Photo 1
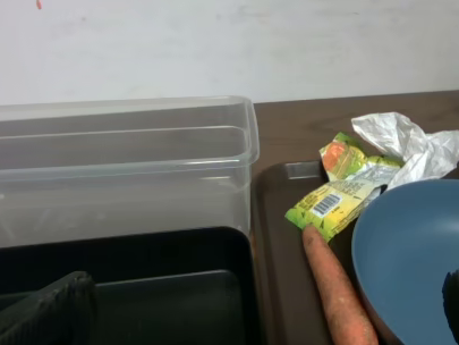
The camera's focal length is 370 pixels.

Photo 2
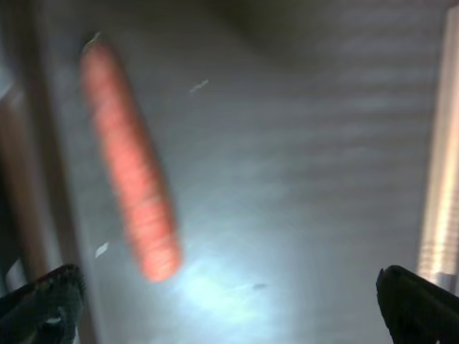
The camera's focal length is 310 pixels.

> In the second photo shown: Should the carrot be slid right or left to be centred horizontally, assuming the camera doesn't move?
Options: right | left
right
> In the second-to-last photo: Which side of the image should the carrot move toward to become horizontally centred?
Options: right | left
left
